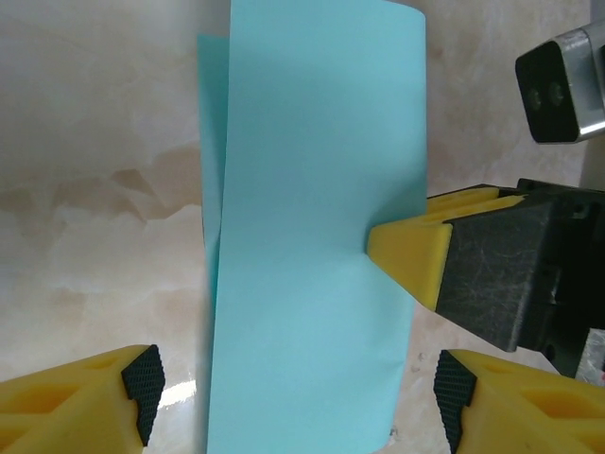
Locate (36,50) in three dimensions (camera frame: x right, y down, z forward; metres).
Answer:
(-0.085, -0.059, 0.120)

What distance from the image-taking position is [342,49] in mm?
154

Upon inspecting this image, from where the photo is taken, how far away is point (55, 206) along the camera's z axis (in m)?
0.125

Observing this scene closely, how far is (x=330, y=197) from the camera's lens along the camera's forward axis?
0.167 metres

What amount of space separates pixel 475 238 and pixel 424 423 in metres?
0.192

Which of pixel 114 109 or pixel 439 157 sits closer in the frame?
pixel 114 109

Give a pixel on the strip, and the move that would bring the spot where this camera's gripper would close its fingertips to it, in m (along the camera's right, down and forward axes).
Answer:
[313, 236], offset (0.007, -0.031, 0.075)

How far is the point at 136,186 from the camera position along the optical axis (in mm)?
141

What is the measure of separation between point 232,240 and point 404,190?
0.080 m

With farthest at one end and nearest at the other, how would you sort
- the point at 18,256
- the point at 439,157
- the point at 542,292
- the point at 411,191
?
the point at 439,157 > the point at 411,191 > the point at 542,292 > the point at 18,256

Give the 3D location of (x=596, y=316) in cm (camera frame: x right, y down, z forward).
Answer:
(10.6, 3.1, 13.1)

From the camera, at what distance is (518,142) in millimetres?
358

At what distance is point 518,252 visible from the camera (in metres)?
0.133

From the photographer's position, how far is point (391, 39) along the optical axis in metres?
0.157

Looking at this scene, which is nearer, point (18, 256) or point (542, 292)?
point (18, 256)

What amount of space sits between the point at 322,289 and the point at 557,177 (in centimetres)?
39.7

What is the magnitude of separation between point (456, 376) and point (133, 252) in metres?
0.116

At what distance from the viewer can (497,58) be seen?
32.5 cm
